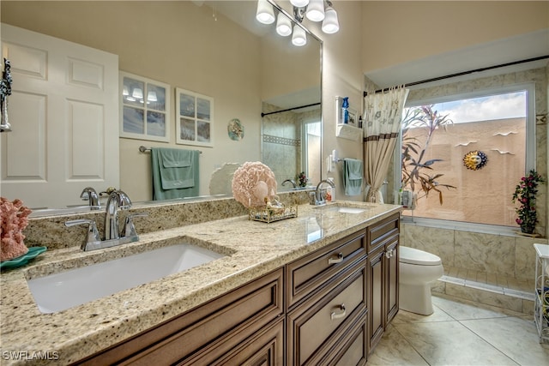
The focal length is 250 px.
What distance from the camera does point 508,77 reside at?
2.54m

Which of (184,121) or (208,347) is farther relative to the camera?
(184,121)

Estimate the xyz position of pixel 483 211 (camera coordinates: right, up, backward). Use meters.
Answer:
(2.30, -0.31, -2.72)

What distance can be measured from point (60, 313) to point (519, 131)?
364cm

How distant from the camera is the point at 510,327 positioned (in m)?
1.78

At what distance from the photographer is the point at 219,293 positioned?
1.71ft

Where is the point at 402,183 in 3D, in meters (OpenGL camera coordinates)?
(1.66, -0.01, -3.21)

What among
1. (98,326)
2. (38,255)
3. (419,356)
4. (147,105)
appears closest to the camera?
(98,326)

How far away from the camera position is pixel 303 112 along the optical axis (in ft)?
6.05

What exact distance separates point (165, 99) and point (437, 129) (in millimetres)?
3128

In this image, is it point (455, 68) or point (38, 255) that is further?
point (455, 68)

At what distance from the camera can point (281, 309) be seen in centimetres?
73

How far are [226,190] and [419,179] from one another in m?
2.74

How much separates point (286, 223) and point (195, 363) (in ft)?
2.33

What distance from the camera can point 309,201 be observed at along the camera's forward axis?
6.08ft

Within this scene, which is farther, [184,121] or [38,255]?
[184,121]

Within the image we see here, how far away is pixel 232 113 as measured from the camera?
4.35 feet

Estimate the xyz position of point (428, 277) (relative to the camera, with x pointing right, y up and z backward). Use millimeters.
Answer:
(1149, -704, -1845)

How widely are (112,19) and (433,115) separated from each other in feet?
10.8

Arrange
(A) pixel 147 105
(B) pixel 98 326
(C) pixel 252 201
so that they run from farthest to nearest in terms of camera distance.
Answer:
1. (C) pixel 252 201
2. (A) pixel 147 105
3. (B) pixel 98 326

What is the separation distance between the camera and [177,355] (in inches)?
18.6

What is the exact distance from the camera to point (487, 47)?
2.11 metres

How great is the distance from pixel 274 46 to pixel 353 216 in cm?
119
